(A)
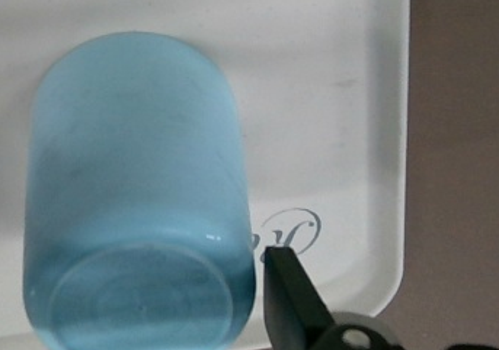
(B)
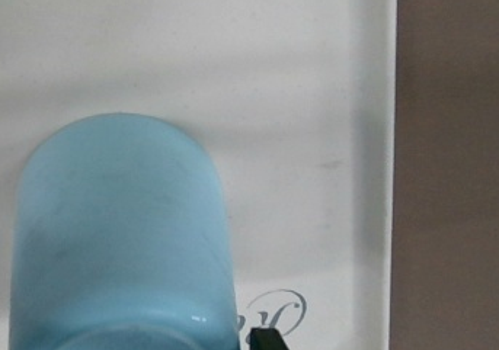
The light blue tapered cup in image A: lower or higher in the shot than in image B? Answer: higher
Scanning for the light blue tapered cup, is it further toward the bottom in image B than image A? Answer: yes
